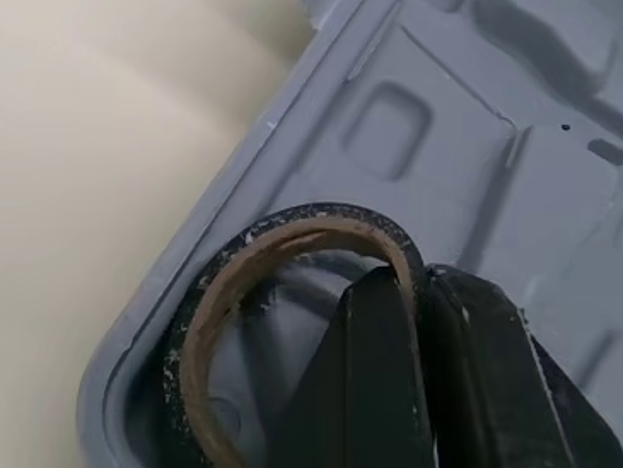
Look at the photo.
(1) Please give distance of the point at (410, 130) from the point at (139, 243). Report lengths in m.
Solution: ~0.056 m
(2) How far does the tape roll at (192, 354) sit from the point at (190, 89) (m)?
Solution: ~0.061 m
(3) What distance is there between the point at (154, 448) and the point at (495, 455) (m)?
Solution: ~0.047 m
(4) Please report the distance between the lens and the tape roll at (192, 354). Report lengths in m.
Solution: ~0.090 m
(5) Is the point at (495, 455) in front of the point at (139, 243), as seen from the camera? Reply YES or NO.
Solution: YES
